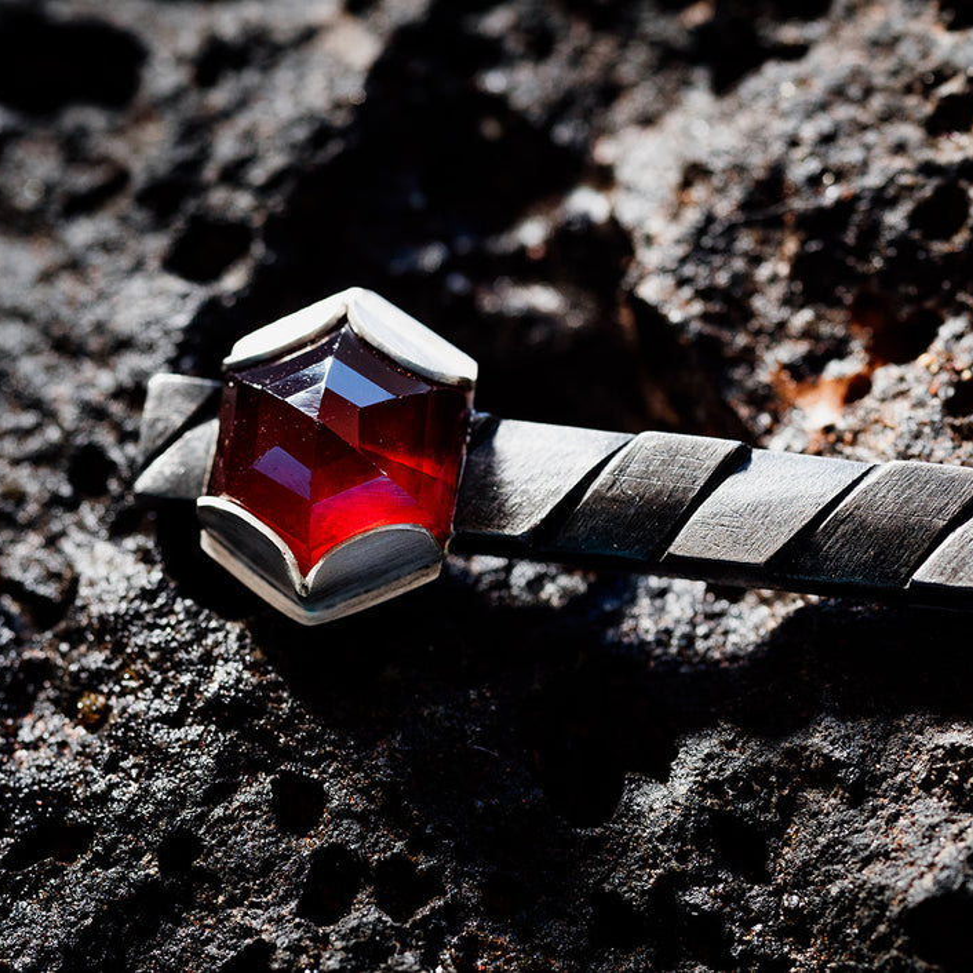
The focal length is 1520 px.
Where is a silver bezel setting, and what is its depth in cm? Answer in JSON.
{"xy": [354, 554], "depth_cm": 7.5}
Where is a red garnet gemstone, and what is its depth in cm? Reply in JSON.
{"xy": [339, 444], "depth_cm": 7.5}
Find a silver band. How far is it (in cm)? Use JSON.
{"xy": [677, 507], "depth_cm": 7.8}
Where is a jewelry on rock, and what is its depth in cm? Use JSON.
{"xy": [443, 478], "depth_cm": 7.8}
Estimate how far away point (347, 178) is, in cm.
9.9
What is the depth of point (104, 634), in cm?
8.4
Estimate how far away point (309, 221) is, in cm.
9.8
